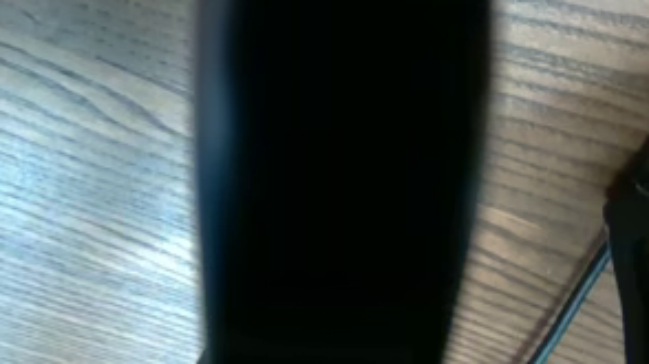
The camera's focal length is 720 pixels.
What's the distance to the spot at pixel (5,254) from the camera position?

The camera is 23.1 centimeters from the spot at pixel (5,254).

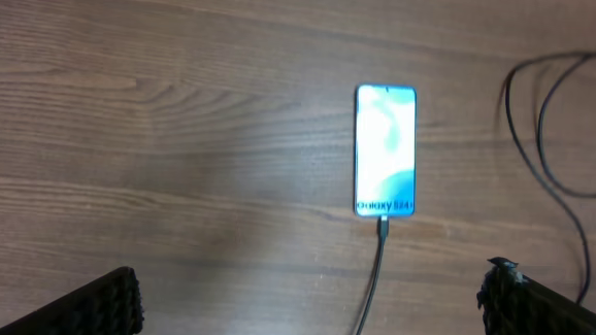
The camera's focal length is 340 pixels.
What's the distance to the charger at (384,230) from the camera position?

The camera is 40.4 centimeters from the charger at (384,230).

